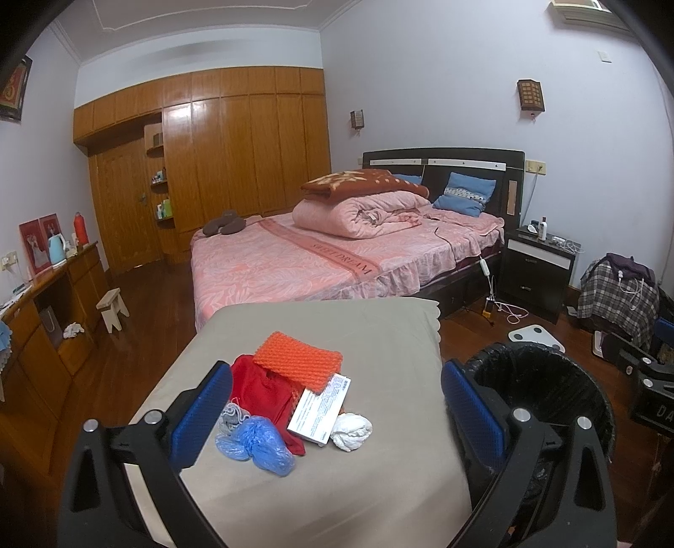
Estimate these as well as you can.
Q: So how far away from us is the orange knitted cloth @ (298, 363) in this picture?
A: approximately 35.1 centimetres
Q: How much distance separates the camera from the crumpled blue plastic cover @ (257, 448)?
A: approximately 27.6 centimetres
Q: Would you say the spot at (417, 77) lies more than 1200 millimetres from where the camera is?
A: yes
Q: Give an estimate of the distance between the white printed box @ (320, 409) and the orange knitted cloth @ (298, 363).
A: approximately 7.2 centimetres
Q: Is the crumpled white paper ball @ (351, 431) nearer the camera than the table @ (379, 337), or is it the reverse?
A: the crumpled white paper ball
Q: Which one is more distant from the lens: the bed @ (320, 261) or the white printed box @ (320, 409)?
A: the bed
